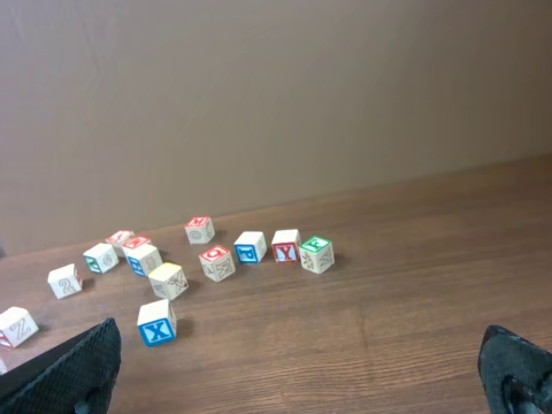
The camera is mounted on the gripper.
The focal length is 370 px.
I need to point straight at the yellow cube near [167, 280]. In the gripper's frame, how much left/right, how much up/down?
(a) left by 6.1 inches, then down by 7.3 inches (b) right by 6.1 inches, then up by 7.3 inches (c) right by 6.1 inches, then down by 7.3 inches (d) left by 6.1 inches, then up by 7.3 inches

(a)

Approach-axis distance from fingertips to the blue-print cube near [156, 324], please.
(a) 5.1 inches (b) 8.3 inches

(b)

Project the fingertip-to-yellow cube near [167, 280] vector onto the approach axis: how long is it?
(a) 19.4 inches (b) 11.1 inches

(b)

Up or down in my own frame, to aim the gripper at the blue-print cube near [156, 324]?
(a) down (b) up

(a)

